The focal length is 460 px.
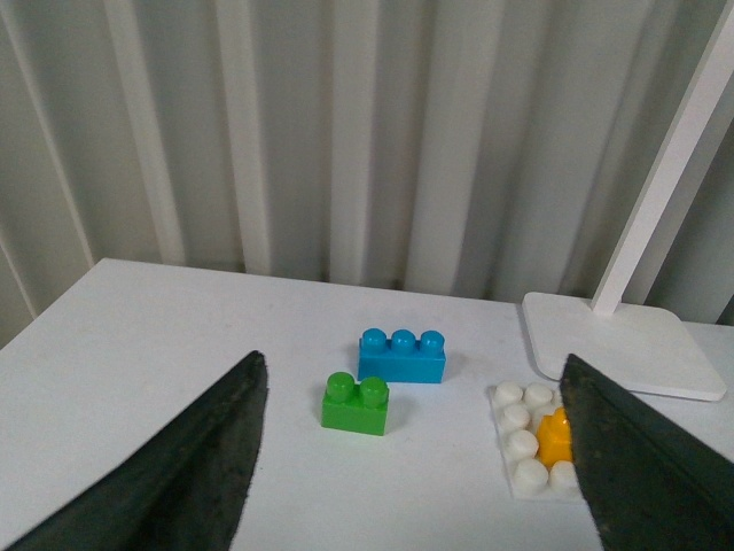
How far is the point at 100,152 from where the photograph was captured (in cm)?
67.8

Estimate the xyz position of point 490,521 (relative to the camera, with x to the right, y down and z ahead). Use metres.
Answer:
(0.106, 0.205, 0.389)

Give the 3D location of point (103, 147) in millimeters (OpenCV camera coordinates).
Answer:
(-388, -199, 672)

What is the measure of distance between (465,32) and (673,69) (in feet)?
0.87

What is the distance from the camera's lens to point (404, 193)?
0.68 metres

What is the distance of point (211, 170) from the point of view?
678 millimetres

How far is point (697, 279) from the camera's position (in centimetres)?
66.4

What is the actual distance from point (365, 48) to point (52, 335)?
1.686 feet

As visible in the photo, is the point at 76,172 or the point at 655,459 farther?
the point at 76,172

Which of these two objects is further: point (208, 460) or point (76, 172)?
point (76, 172)

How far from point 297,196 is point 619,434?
64.6 centimetres

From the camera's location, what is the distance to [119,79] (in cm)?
60.8

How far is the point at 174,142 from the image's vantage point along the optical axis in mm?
646

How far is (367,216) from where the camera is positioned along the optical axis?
0.67 meters

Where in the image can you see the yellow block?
(554,437)

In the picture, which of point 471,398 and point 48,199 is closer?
point 471,398

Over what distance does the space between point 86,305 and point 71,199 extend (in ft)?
0.68

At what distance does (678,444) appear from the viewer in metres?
0.07
